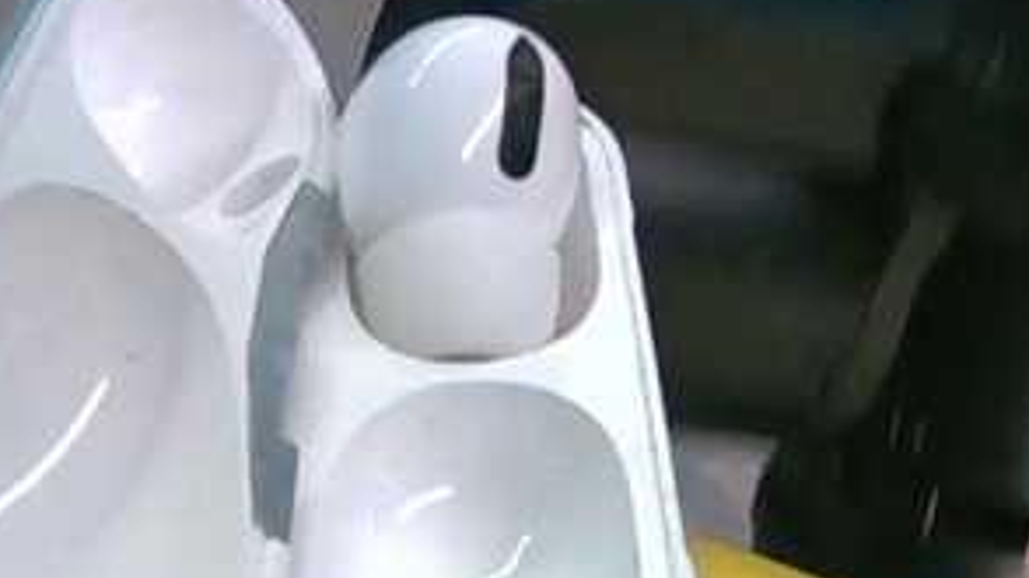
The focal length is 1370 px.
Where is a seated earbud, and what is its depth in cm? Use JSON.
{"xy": [456, 134], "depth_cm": 7.9}
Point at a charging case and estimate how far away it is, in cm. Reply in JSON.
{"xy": [124, 537], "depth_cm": 5.8}
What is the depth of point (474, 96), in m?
0.080
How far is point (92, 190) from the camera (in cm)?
6.8
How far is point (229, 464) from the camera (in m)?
0.065
